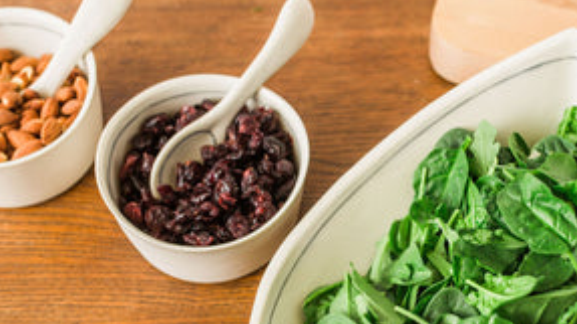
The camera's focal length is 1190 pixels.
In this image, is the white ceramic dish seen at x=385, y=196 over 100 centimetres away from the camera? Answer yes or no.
No
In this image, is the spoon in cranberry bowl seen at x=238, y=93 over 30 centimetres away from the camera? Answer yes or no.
Yes
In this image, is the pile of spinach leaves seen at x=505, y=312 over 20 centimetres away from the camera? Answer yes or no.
Yes
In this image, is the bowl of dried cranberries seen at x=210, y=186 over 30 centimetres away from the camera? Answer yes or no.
Yes
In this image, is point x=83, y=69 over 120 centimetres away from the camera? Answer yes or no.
No
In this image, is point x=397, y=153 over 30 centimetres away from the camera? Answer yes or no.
Yes
